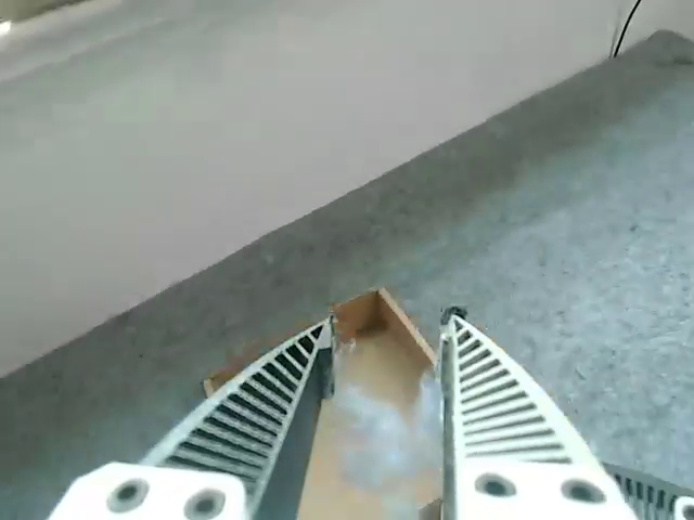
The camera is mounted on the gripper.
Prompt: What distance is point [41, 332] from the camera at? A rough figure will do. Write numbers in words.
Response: forty-six centimetres

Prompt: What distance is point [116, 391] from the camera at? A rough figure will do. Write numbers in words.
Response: forty-two centimetres

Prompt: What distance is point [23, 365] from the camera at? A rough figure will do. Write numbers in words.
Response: forty-seven centimetres

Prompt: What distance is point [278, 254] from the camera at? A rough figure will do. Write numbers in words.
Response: fifty centimetres

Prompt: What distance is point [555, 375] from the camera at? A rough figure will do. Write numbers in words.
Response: thirty-five centimetres

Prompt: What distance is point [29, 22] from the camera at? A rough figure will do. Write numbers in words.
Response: thirty centimetres

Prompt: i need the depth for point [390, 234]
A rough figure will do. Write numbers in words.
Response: forty-eight centimetres

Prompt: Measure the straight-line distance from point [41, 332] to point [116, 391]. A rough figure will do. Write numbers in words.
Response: ten centimetres

